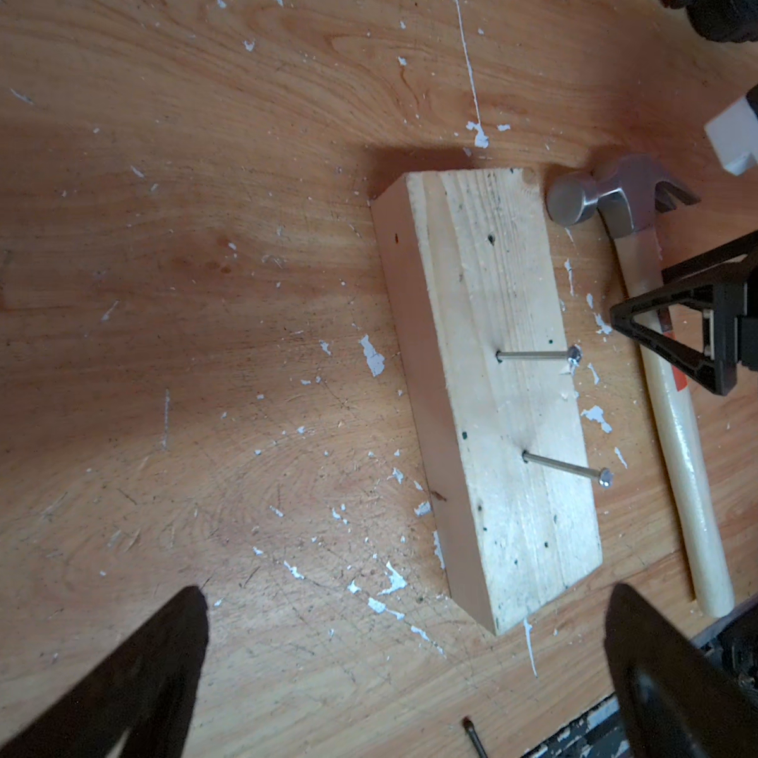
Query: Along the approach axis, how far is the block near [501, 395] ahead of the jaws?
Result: 11.3 centimetres
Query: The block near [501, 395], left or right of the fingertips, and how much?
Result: 4.6 centimetres right
